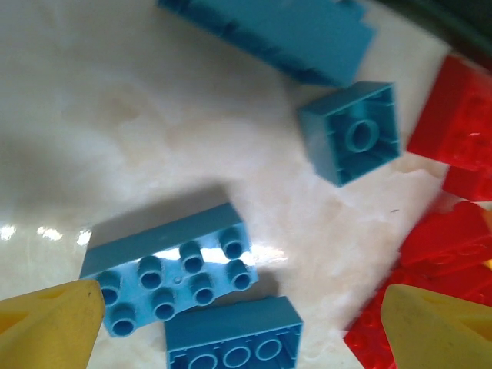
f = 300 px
Should the long blue lego at <171, 268> go down or up in the frame in order to reach the light blue lego at <349, 130>?
up
If the robot picked up the long blue lego at <171, 268>, which horizontal direction would it need to carry it to reach the light blue lego at <349, 130>?
right
